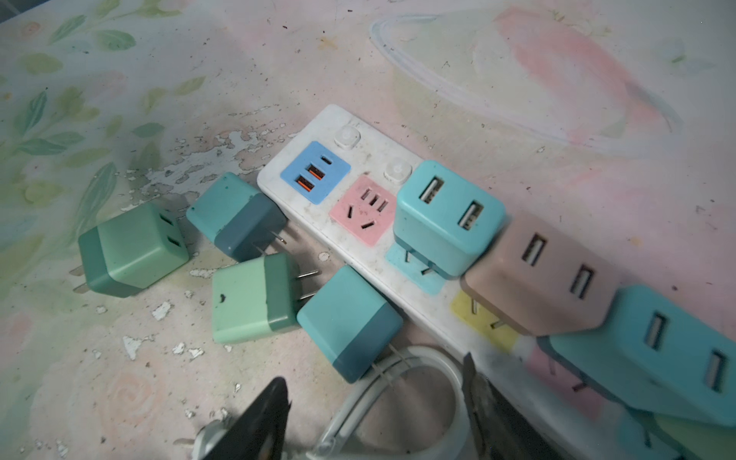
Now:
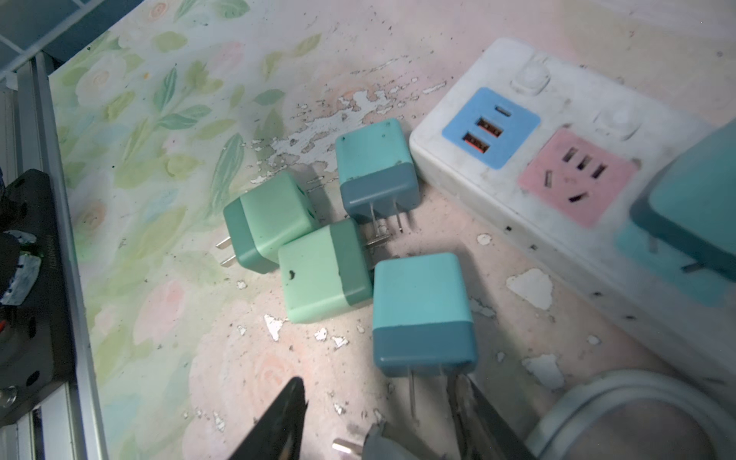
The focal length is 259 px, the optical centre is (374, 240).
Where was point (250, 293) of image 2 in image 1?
[110, 317]
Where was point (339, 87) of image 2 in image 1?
[217, 126]
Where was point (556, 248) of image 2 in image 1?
[350, 261]
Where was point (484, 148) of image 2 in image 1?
[310, 188]
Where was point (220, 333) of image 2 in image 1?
[72, 360]
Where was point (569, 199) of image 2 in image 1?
[361, 226]
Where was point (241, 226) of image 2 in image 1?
[95, 253]
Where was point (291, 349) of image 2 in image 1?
[147, 365]
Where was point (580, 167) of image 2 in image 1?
[371, 203]
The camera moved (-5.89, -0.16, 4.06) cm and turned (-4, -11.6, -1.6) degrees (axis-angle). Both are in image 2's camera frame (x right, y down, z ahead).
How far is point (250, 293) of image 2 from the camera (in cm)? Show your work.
Same point in image 1: (110, 317)
Lens distortion: small
With the camera's turn undone = (110, 317) rotated by (4, 11.6, 1.6) degrees = (201, 282)
Parallax in x = 201 - 250 = -49 px
Pixels from centre = 201 - 374 = -173 px
Depth = (focal length * move right - pixels from centre * move ahead) / parallax = (259 * (-5.89) - (-173) * 4.06) / (-49) = (-1525.51 - (-702.38)) / (-49) = -823.13 / (-49) = 16.8 cm
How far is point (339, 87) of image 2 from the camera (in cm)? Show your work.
Same point in image 1: (217, 126)
Lens distortion: small, but non-square pixels can throw off triangulation
Depth: about 19.9 cm
